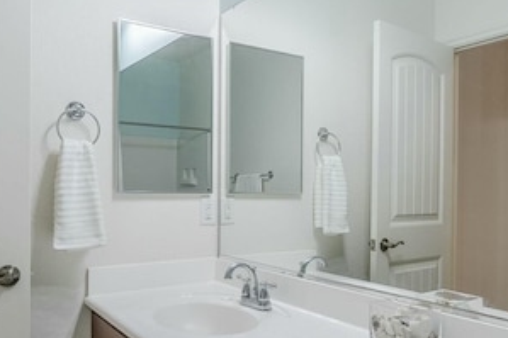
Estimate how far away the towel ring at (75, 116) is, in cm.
164.7
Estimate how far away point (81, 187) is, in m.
1.564
